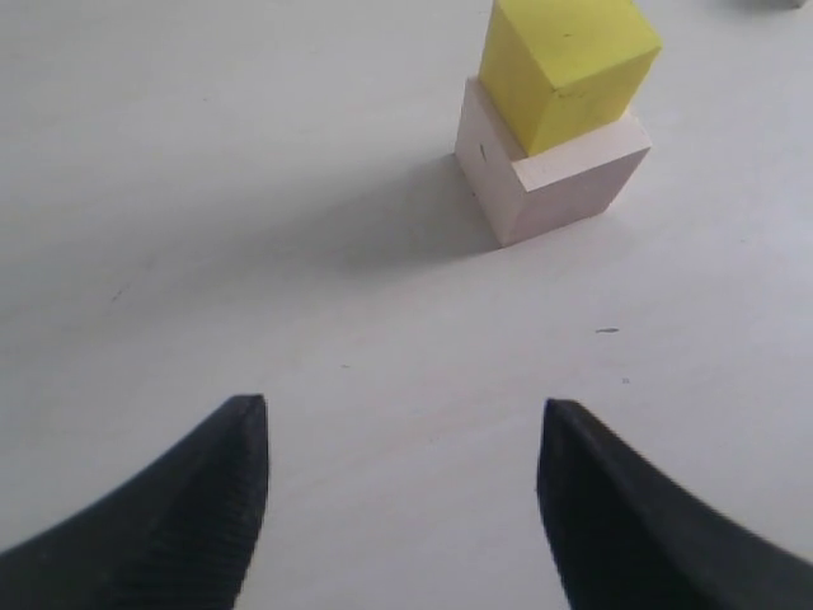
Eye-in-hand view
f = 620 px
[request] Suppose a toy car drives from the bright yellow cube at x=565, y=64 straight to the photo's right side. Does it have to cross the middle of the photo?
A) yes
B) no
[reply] B) no
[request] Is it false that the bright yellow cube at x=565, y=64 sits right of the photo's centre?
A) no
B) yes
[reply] A) no
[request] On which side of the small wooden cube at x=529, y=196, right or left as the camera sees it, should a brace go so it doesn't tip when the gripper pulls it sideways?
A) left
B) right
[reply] A) left
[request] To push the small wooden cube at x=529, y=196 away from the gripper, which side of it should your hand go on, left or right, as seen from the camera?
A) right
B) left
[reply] B) left
